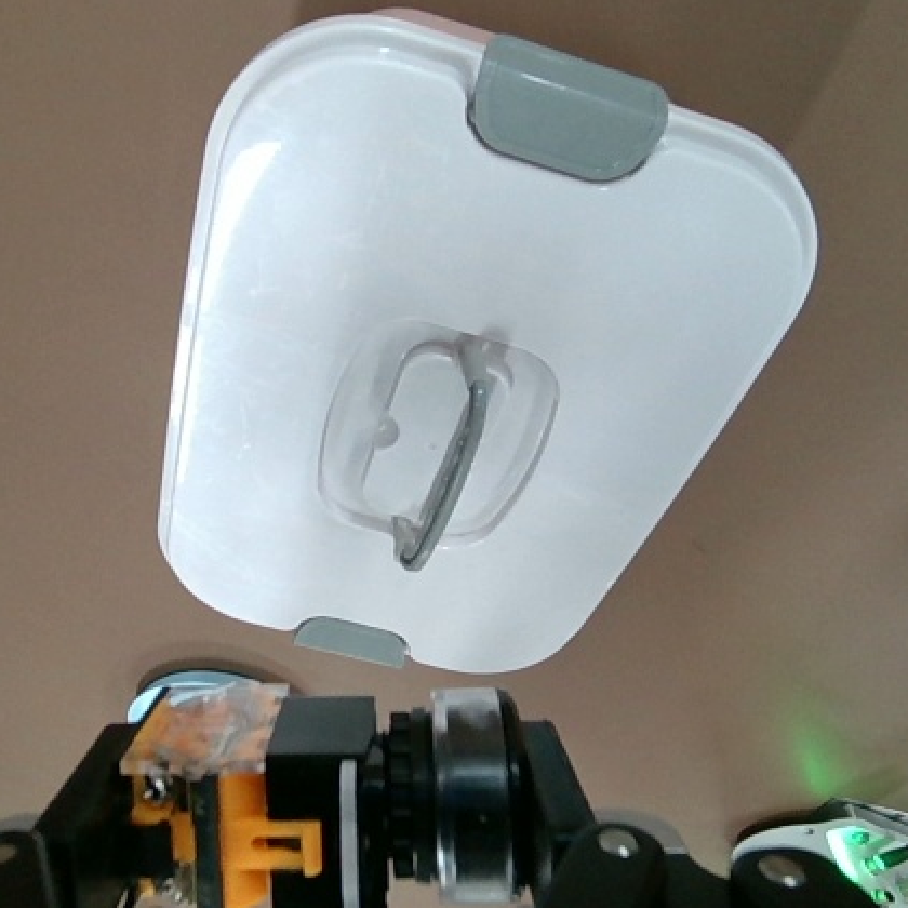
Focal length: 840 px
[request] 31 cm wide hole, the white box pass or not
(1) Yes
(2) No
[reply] (1) Yes
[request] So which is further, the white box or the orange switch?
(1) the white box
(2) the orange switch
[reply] (1) the white box
